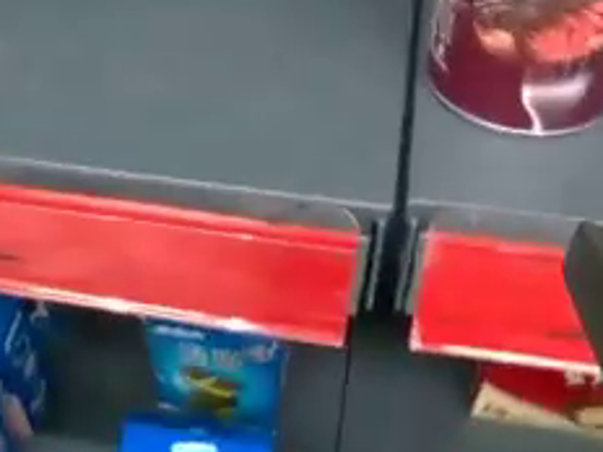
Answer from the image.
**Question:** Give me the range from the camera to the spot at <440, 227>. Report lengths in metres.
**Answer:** 0.280 metres

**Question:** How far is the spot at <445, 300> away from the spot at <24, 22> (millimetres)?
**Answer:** 205 millimetres

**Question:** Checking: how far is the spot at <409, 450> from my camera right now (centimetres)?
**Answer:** 66.4 centimetres

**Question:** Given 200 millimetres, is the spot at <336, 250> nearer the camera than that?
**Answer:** no

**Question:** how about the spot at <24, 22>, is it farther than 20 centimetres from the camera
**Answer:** yes

